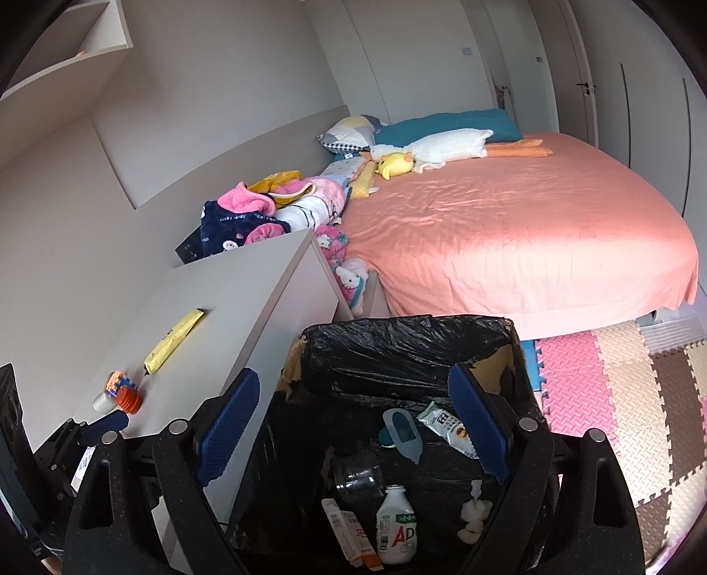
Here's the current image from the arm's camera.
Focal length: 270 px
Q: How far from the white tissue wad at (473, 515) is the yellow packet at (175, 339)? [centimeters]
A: 52.1 cm.
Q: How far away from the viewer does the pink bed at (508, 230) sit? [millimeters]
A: 764 mm.
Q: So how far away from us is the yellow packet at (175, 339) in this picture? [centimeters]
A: 35.2 cm.
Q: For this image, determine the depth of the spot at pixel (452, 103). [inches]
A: 84.9 in.
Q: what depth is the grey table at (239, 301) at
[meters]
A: 0.391 m.
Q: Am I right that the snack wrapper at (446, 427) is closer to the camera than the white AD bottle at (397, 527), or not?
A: Nope.
